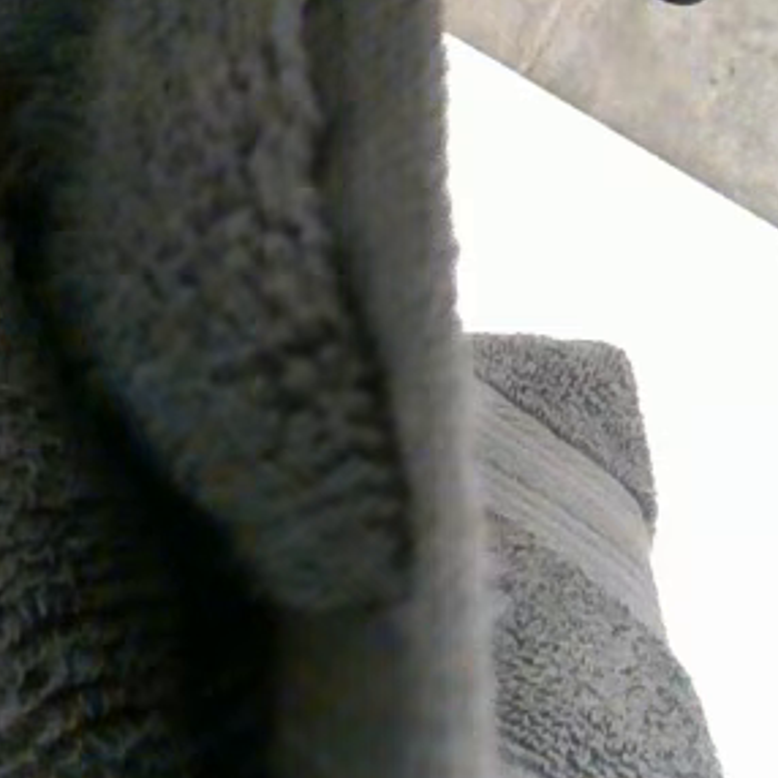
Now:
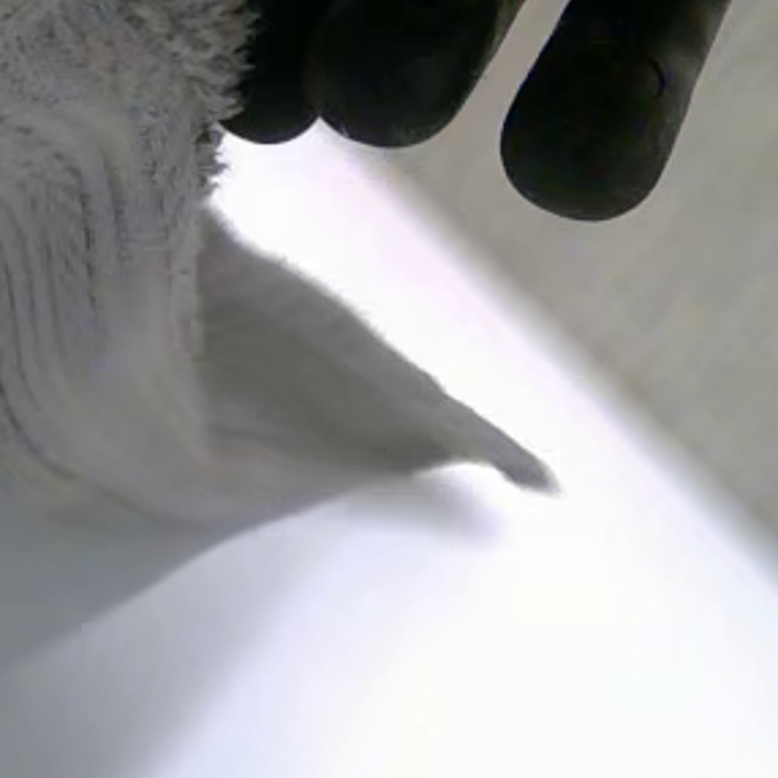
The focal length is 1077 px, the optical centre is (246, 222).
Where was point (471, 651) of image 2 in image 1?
out of view
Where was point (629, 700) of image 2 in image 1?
out of view
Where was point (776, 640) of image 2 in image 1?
out of view
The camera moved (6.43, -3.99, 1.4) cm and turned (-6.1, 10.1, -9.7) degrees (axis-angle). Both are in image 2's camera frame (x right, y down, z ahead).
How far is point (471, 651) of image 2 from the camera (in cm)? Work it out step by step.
Match in image 1: out of view, so can't triangulate
Estimated depth ≈ 41.0 cm
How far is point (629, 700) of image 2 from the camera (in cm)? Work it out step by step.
Match in image 1: out of view, so can't triangulate
Estimated depth ≈ 43.8 cm
